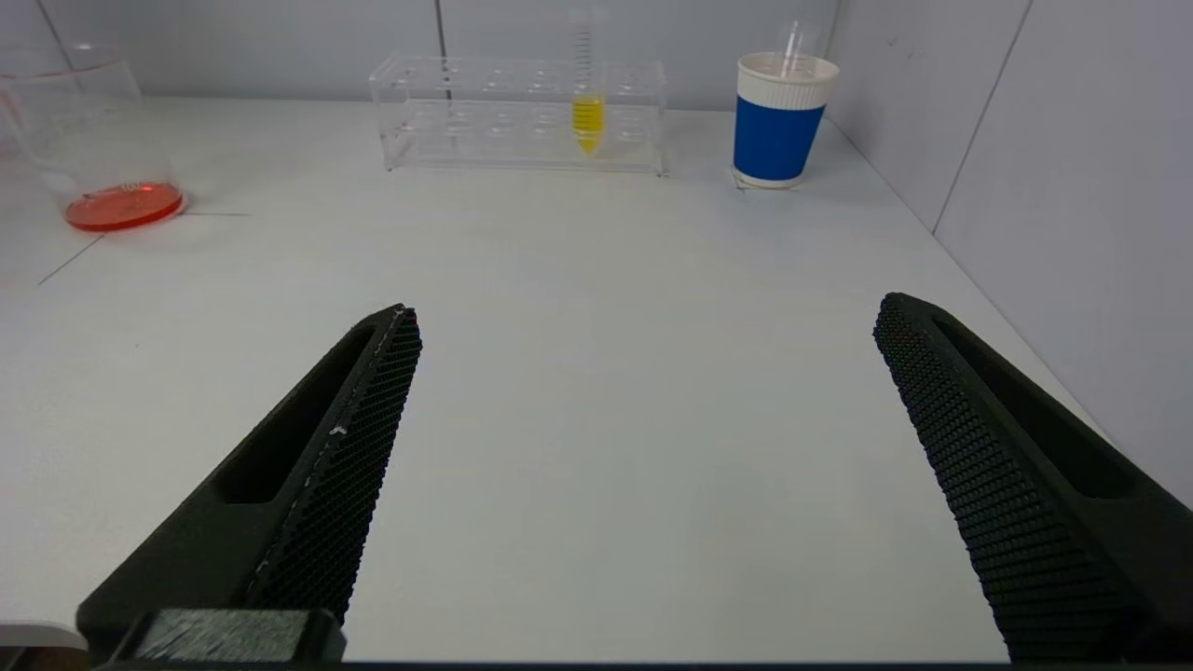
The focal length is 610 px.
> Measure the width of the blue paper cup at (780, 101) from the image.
6 cm
